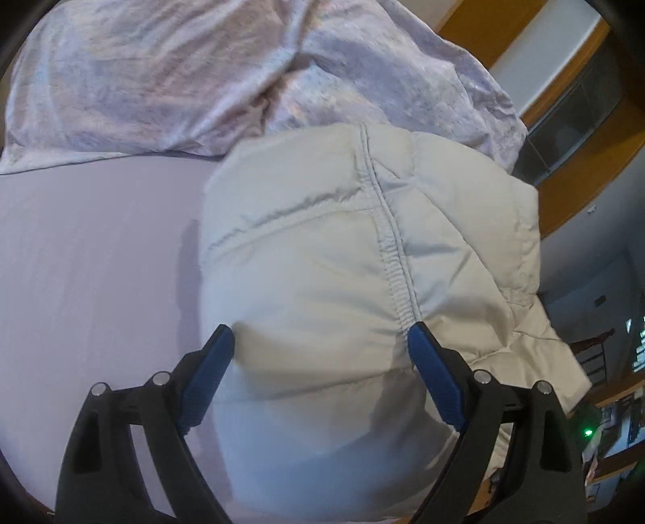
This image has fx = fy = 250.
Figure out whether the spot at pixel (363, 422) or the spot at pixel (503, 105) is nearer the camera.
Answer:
the spot at pixel (363, 422)
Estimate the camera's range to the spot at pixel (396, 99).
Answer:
about 31.3 cm
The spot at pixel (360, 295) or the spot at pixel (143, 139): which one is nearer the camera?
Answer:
the spot at pixel (360, 295)
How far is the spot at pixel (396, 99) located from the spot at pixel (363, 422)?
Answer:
about 40.8 cm
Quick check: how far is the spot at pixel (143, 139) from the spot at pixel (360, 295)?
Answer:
about 37.2 cm
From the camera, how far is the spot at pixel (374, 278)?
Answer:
about 12.6 cm
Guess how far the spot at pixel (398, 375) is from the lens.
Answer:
about 11.3 cm
